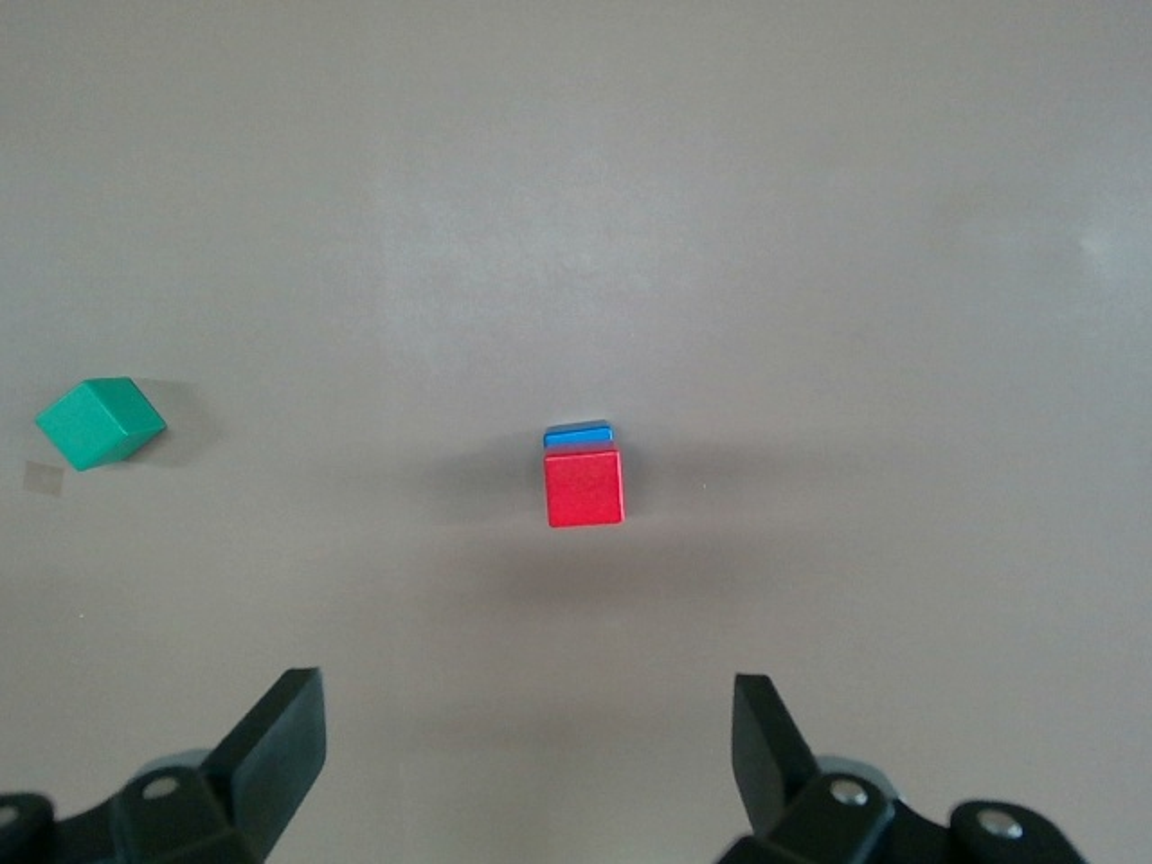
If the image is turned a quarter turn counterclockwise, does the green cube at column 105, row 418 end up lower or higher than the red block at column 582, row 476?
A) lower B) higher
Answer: A
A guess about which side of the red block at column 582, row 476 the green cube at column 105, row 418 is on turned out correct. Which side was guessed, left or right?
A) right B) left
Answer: B
